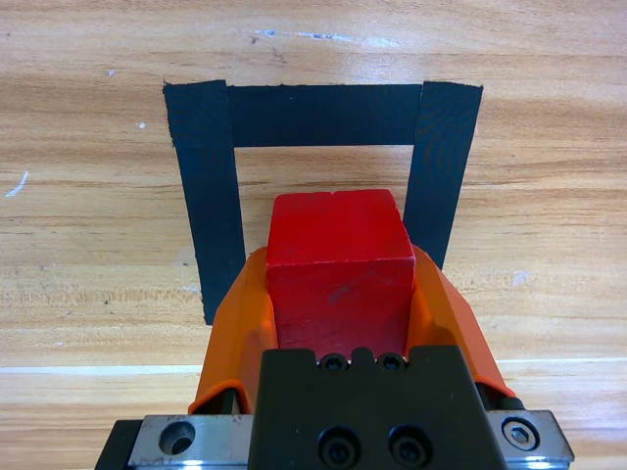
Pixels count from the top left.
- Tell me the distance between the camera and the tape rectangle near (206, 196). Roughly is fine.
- 14 centimeters
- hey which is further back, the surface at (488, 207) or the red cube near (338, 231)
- The surface at (488, 207)
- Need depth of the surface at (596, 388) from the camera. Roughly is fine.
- 21 centimeters
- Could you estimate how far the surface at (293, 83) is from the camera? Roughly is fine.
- 12 centimeters
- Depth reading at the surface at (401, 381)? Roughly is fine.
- 7 centimeters
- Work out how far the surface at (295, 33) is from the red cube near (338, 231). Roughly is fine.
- 6 centimeters
